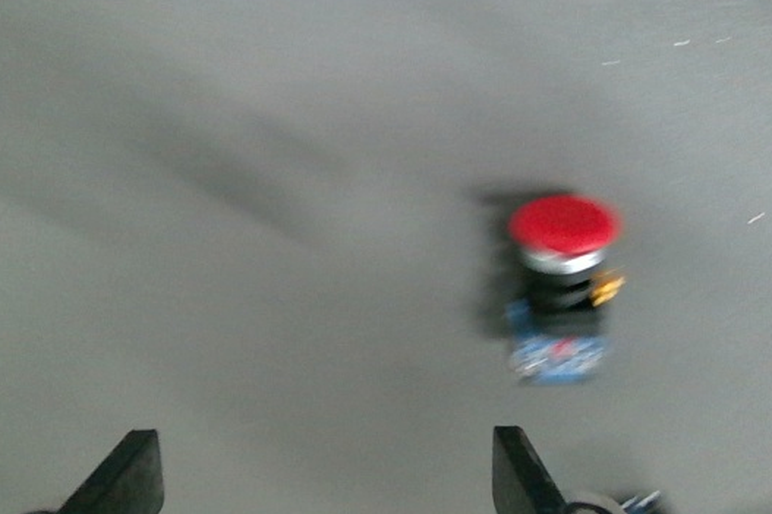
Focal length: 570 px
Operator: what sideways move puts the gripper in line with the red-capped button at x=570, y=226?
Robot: 3.6 in to the right
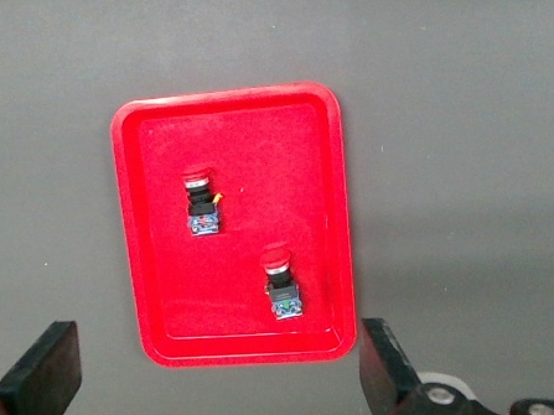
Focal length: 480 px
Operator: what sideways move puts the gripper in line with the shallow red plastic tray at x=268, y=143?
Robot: 1.1 in to the right
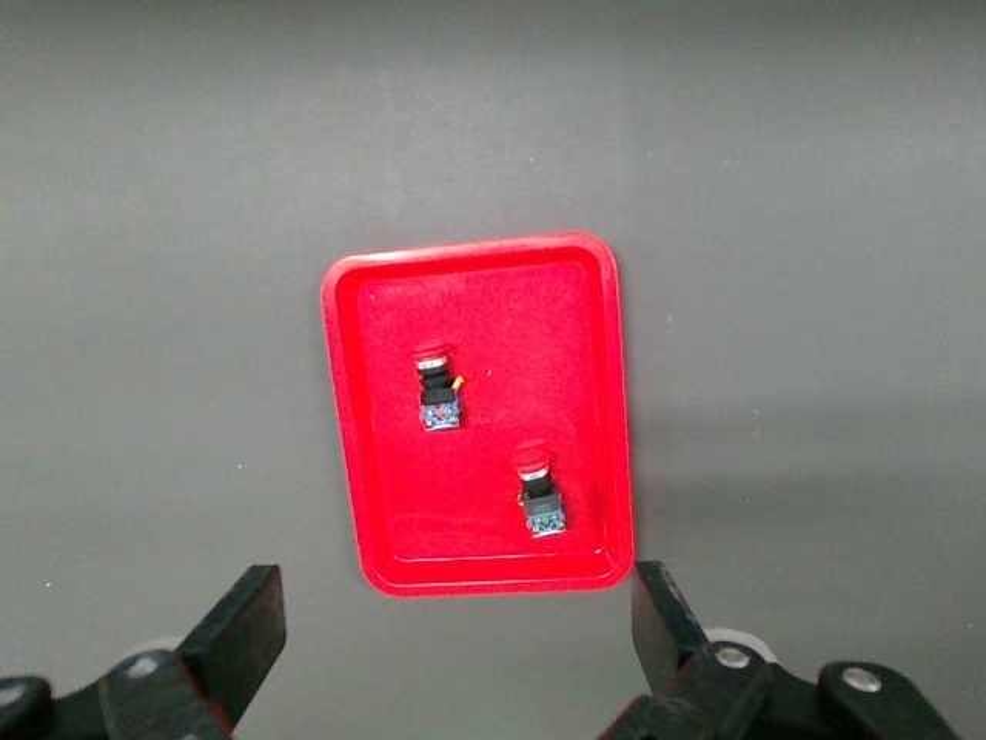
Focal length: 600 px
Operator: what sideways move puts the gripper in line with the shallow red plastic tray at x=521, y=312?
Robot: 1.2 in to the right
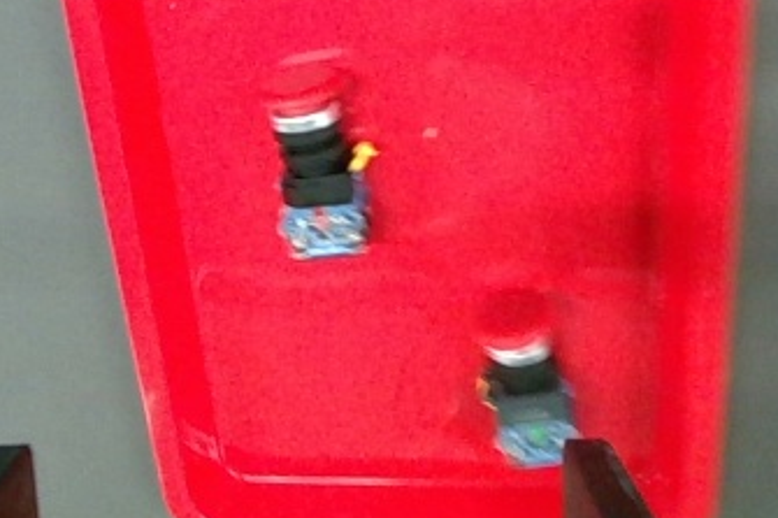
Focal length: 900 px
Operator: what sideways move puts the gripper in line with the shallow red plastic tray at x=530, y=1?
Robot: 3.1 in to the right
